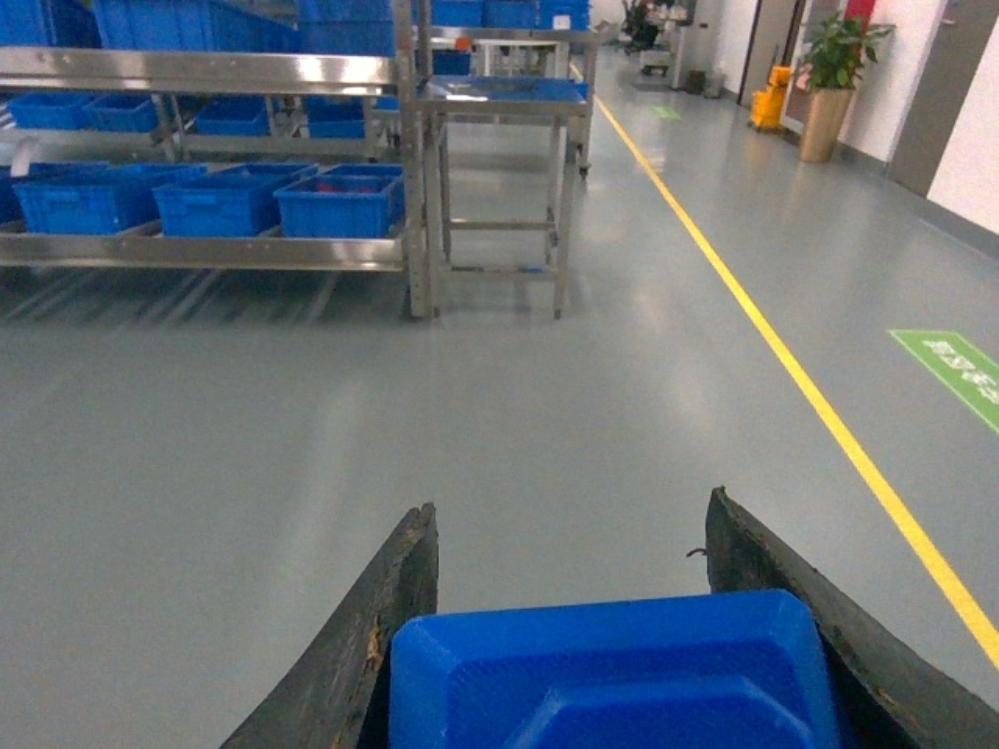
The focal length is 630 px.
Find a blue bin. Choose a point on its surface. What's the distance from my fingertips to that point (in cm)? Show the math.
Where the fingertips would meet: at (567, 533), depth ≈ 10.0 cm
Blue bin: at (720, 671), depth ≈ 6.6 cm
Forward = object depth − fingertip depth = 6.6 − 10.0 = -3.4 cm
Right of the fingertips ≈ 1.3 cm
Down from the fingertips ≈ 0.7 cm
Total distance = √(forward² + right² + down²) = √((-3.4)² + 1.3² + 0.7²) = 3.7 cm
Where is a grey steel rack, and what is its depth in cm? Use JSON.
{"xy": [238, 66], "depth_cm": 176.9}
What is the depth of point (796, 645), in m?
0.067
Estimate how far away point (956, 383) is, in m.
2.124
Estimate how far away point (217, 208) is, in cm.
206.0
